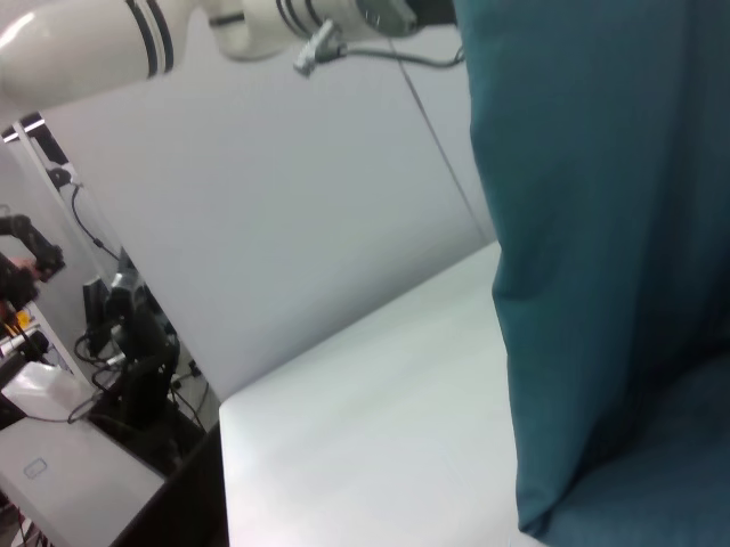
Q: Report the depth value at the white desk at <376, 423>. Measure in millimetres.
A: 538 mm
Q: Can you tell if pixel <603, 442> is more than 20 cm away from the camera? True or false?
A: true
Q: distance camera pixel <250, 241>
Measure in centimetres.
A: 84.9 cm
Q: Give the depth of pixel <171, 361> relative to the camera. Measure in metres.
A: 1.594 m
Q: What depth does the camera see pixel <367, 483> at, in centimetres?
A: 45.5 cm
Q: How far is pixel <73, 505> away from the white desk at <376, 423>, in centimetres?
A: 123.7 cm
